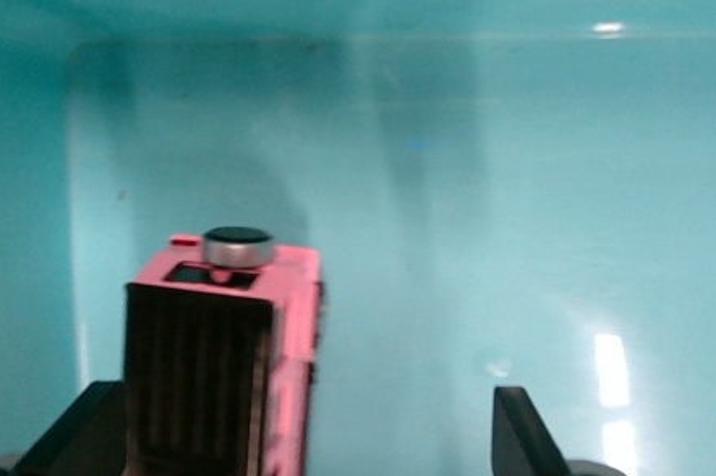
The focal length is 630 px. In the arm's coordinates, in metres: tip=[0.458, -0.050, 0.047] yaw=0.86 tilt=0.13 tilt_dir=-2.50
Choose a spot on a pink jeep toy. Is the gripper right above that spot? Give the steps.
Pink jeep toy: pixel (221, 403)
Going straight down, the gripper lands at: (333, 351)
Offset right in the picture: about -0.021 m
Offset up in the picture: about 0.003 m
Picture right, in the arm's axes = (cos(yaw), sin(yaw)) = (cos(0.86), sin(0.86)) = (0.652, 0.758)
Picture up, in the arm's axes = (-sin(yaw), cos(yaw)) = (-0.758, 0.652)
Move = offset right * picture right + offset up * picture up = -0.021 * (0.652, 0.758) + 0.003 * (-0.758, 0.652) = (-0.016, -0.014) m
Goal = tip + move = (0.458, -0.050) + (-0.016, -0.014) = (0.442, -0.064) m
Distance to move = sqrt((-0.016)^2 + (-0.014)^2) = 0.021 m
Lined up (within 0.02 m)? 0.021 >= 0.02, so no
